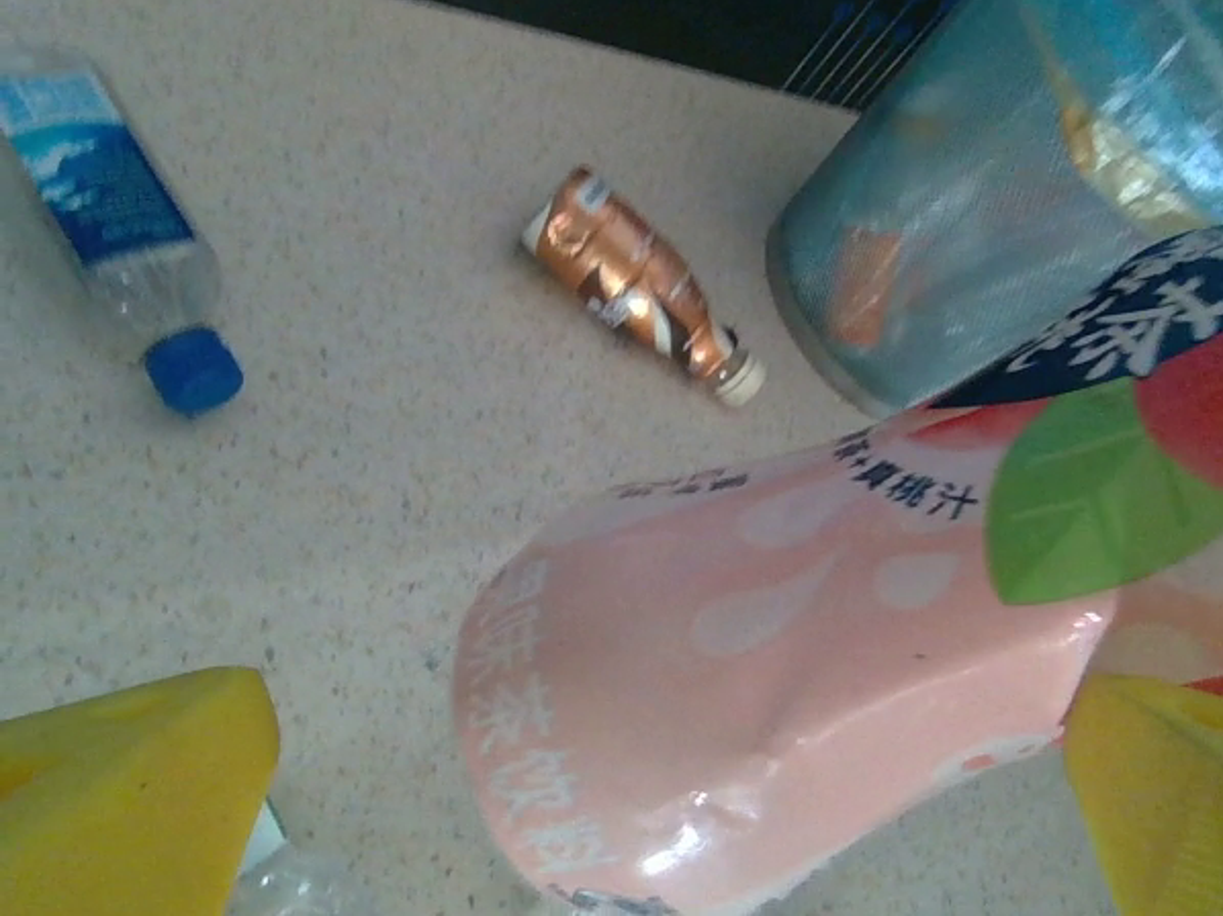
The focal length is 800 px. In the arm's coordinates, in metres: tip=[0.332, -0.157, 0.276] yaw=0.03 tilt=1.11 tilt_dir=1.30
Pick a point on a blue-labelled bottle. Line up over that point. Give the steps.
Blue-labelled bottle: at (113, 211)
Spot straight below the gripper: (293, 846)
Gap right in the image: about -0.124 m
Gap up in the image: about 0.206 m
Image right, in the arm's axes = (cos(yaw), sin(yaw)) = (cos(0.03), sin(0.03)) = (1.000, 0.030)
Image up, in the arm's axes = (-sin(yaw), cos(yaw)) = (-0.030, 1.000)
Move = gap right * image right + gap up * image up = -0.124 * (1.000, 0.030) + 0.206 * (-0.030, 1.000) = (-0.130, 0.202) m
Target = tip + move = (0.332, -0.157) + (-0.130, 0.202) = (0.202, 0.045) m
Length of the move = sqrt((-0.130)^2 + 0.202^2) = 0.240 m
Lined up before moving (within 0.02 m)? 0.240 >= 0.02, so no
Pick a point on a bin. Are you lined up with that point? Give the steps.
Bin: at (962, 242)
Spot straight below the gripper: (293, 846)
Gap right in the image: about 0.251 m
Gap up in the image: about 0.296 m
Image right, in the arm's axes = (cos(yaw), sin(yaw)) = (cos(0.03), sin(0.03)) = (1.000, 0.030)
Image up, in the arm's axes = (-sin(yaw), cos(yaw)) = (-0.030, 1.000)
Move = gap right * image right + gap up * image up = 0.251 * (1.000, 0.030) + 0.296 * (-0.030, 1.000) = (0.242, 0.304) m
Target = tip + move = (0.332, -0.157) + (0.242, 0.304) = (0.574, 0.147) m
Length of the move = sqrt(0.242^2 + 0.304^2) = 0.389 m
Lined up (within 0.02 m)? 0.389 >= 0.02, so no
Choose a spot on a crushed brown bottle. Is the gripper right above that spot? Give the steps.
Crushed brown bottle: at (635, 287)
Spot straight below the gripper: (293, 846)
Gap right in the image: about 0.106 m
Gap up in the image: about 0.278 m
Image right, in the arm's axes = (cos(yaw), sin(yaw)) = (cos(0.03), sin(0.03)) = (1.000, 0.030)
Image up, in the arm's axes = (-sin(yaw), cos(yaw)) = (-0.030, 1.000)
Move = gap right * image right + gap up * image up = 0.106 * (1.000, 0.030) + 0.278 * (-0.030, 1.000) = (0.098, 0.281) m
Target = tip + move = (0.332, -0.157) + (0.098, 0.281) = (0.430, 0.124) m
Length of the move = sqrt(0.098^2 + 0.281^2) = 0.298 m
Lined up (within 0.02 m)? 0.298 >= 0.02, so no
